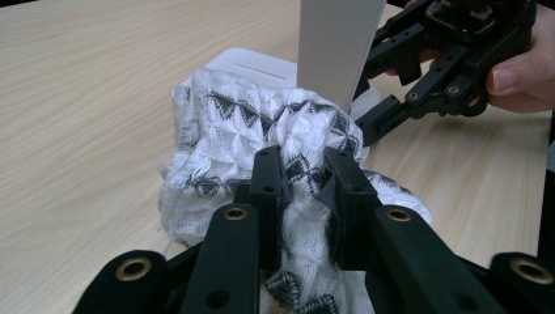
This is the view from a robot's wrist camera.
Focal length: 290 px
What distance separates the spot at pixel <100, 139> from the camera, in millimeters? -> It's about 221 mm away.
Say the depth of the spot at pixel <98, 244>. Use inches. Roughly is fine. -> It's 7 in away.
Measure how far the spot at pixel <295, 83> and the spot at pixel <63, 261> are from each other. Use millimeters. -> Close to 225 mm.
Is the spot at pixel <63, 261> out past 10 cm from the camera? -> Yes.
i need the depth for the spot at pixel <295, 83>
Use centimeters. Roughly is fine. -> Around 28 cm.
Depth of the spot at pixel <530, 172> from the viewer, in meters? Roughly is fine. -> That's 0.24 m.
